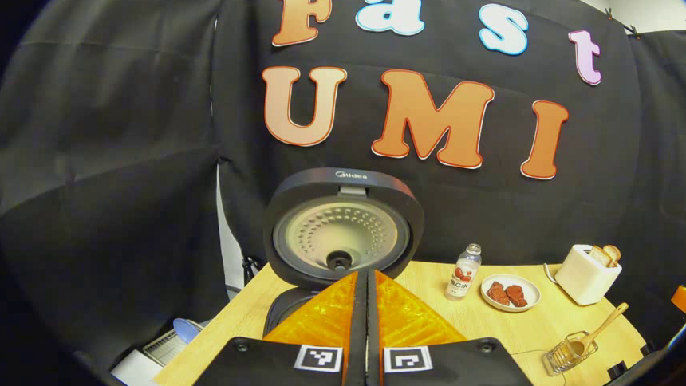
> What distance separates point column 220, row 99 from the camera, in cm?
Approx. 87.6 cm.
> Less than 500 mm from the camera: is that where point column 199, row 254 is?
No.
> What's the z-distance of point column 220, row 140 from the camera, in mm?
Approx. 946 mm.
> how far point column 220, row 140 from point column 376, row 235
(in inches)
Approx. 33.8 in.
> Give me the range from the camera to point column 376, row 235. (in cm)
Approx. 36.9 cm.
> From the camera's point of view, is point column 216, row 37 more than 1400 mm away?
No.
